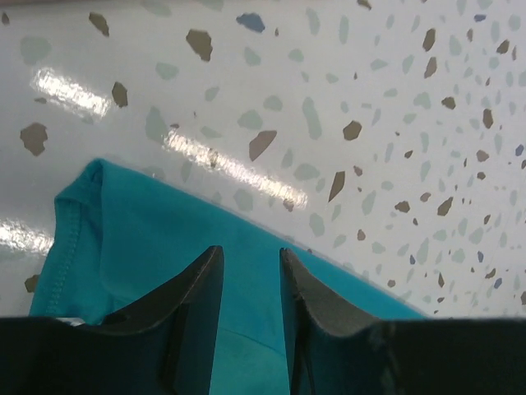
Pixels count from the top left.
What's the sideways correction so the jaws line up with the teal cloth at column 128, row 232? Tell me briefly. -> 3.0 inches left, approximately.
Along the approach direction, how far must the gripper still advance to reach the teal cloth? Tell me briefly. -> Approx. 1.3 inches.
